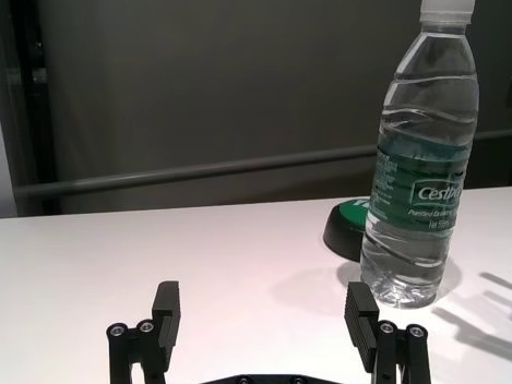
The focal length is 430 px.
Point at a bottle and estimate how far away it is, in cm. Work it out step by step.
Position in the image: (430, 107)
Opposite edges: (379, 139), (468, 156)
Apparent span = √((468 - 379)² + (156 - 139)²) = 91 px
Actual span ≈ 5.7 cm
Depth = focal length × actual span / apparent span = 430 × 5.7 / 91 = 26.9 cm
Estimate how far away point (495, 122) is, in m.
1.245
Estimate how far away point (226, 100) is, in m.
0.908
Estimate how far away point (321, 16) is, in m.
0.919
